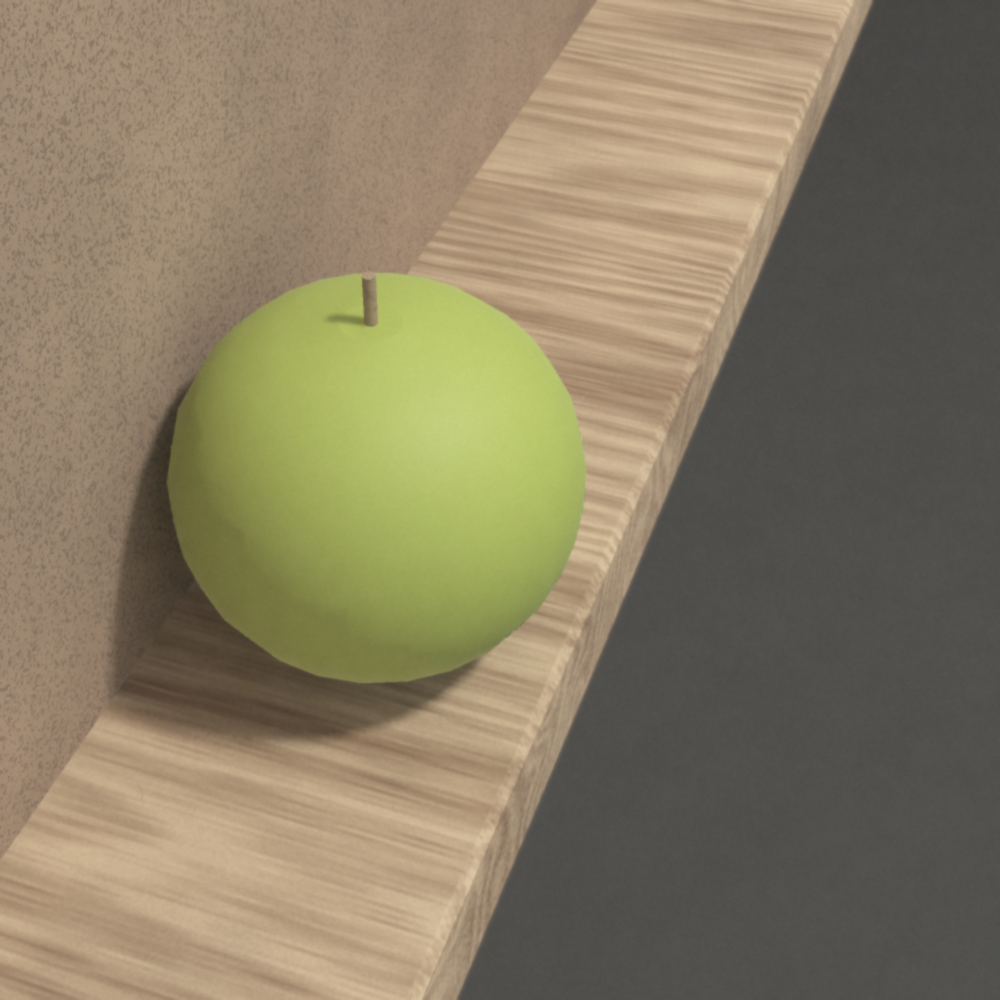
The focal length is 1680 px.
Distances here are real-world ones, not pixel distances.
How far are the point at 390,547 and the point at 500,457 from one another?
25 millimetres

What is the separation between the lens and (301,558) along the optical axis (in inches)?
11.44

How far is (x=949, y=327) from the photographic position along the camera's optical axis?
1.609 meters

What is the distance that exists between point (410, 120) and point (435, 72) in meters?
0.018

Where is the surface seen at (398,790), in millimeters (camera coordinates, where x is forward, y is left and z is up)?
(316, 19, -55)

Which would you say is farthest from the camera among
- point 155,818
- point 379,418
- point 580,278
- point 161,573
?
point 580,278

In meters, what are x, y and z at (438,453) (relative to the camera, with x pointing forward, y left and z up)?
(0.289, 0.011, 0.008)

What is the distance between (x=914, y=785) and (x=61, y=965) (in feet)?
3.262

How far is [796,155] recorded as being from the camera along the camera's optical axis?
512 mm

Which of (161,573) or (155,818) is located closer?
(155,818)

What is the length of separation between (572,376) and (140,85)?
0.152 metres

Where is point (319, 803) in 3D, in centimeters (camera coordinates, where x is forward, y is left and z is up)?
(31.4, 3.4, -5.7)

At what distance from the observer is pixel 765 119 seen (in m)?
0.502

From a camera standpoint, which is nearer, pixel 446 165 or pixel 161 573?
pixel 161 573

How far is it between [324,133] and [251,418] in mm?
98

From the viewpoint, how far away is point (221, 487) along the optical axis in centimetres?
29.6

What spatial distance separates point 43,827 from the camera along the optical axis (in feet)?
1.014

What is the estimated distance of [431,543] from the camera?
0.951ft

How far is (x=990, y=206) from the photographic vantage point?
176.8 centimetres

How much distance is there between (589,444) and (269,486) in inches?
4.66

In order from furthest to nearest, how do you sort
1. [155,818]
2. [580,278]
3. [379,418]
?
1. [580,278]
2. [155,818]
3. [379,418]

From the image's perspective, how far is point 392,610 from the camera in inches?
11.59

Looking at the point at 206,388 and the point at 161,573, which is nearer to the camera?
the point at 206,388
